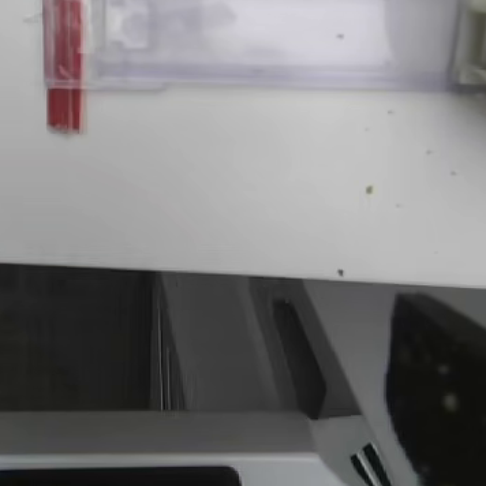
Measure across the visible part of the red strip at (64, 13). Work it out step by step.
Physical span: about 1.2 cm
Edge pixels: (43, 13), (83, 13)
Span in the image = 83 - 43 = 40 px
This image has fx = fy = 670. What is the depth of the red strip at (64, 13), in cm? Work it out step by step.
Distance from the camera = focal length * physical span / span in the image = 670 * 1.2 / 40 = 20.1 cm
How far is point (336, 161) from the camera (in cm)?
21.4
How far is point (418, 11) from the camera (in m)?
0.199
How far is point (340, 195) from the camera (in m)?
0.218
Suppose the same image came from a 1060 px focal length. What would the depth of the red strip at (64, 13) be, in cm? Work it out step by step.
Distance from the camera = focal length * physical span / span in the image = 1060 * 1.2 / 40 = 31.8 cm
